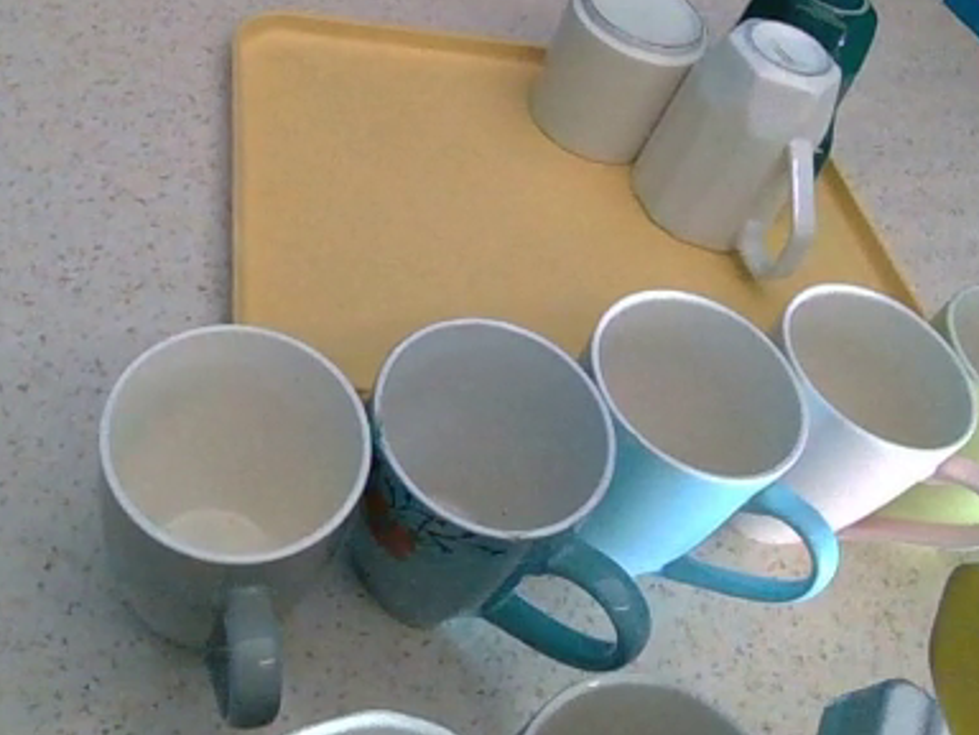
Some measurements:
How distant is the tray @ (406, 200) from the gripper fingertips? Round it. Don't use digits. forty-four centimetres
